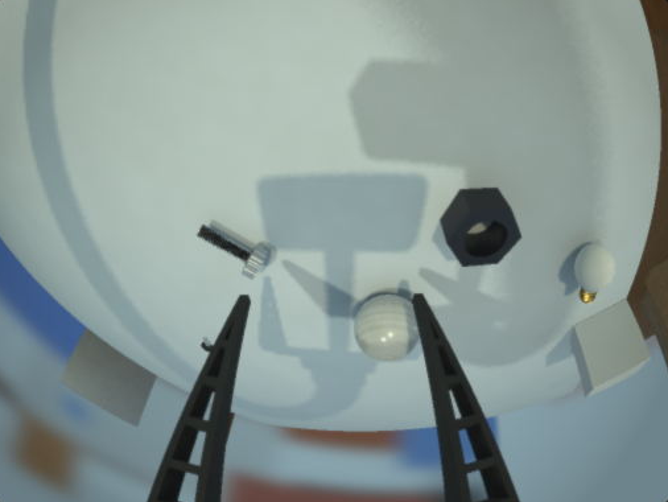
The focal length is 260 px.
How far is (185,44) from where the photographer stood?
7.0 centimetres

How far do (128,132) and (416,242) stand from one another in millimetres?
166

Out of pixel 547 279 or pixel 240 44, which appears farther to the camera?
pixel 547 279

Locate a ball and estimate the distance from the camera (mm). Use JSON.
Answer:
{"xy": [387, 328], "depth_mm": 130}

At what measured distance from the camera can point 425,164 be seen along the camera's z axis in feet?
0.323

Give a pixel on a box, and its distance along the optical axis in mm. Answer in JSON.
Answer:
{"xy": [600, 345], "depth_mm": 132}

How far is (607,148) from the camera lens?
68 mm

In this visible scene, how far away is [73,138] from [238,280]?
0.163m

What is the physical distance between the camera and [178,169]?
114 mm

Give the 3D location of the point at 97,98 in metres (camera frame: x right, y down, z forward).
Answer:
(-0.132, -0.085, 0.083)

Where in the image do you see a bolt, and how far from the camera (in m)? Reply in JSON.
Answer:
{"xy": [231, 247], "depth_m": 0.133}

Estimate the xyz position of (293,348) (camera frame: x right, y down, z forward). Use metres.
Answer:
(-0.039, 0.093, 0.236)

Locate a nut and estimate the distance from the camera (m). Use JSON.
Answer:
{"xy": [487, 239], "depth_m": 0.110}

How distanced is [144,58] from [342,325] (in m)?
0.209

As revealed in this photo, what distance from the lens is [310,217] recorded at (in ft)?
0.413

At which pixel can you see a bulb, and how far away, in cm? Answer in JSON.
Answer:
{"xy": [593, 270], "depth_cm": 9.3}

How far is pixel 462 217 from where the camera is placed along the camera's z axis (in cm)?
9.5

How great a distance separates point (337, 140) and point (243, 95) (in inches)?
1.69

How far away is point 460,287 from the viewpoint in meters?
0.146

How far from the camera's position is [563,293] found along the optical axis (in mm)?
138

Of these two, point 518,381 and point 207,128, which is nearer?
point 207,128

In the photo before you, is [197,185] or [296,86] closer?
[296,86]
